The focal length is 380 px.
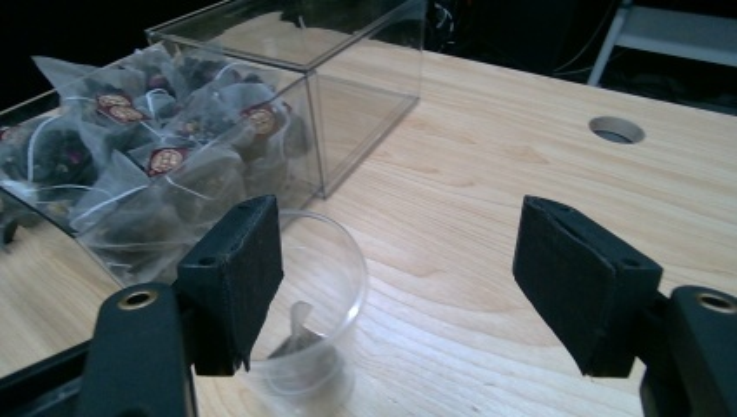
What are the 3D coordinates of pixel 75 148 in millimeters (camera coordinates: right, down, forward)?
(-168, -34, 216)

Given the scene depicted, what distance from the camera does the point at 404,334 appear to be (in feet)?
0.727

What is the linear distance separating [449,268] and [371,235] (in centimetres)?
6.1

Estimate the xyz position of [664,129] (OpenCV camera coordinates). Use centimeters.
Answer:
(29.2, -7.8, 36.9)

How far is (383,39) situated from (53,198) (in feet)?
0.809

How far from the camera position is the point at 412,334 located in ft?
0.726

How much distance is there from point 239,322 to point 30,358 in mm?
232

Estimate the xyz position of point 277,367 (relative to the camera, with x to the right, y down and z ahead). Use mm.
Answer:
(-30, 52, 123)

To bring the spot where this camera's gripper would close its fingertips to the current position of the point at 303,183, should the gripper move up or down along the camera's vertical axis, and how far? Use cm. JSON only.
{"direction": "up", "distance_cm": 2.5}

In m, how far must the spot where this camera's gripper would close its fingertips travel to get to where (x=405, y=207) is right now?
0.187

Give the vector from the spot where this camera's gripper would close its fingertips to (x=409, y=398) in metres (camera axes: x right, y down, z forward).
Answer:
(0.013, 0.093, 0.083)

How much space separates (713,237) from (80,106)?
1.393 ft

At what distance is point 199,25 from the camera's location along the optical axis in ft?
1.046

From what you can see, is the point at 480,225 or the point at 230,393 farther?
the point at 480,225

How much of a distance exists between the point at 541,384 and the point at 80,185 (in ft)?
0.929

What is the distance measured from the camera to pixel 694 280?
0.243 meters

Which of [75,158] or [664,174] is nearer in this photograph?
[75,158]

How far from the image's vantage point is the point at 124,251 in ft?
0.571

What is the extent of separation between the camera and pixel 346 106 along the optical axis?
287 millimetres

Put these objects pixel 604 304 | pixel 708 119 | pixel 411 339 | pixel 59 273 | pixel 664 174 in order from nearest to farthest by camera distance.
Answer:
1. pixel 604 304
2. pixel 411 339
3. pixel 59 273
4. pixel 664 174
5. pixel 708 119

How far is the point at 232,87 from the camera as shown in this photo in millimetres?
228

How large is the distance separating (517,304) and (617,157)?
0.199 meters

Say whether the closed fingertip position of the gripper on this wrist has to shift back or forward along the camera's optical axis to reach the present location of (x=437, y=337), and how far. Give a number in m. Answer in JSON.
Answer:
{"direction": "forward", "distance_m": 0.107}

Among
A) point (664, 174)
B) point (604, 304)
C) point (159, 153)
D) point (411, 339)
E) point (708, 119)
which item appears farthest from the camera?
point (708, 119)

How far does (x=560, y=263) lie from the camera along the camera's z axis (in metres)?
0.083

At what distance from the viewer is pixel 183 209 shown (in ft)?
0.646

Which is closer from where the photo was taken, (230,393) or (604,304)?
(604,304)
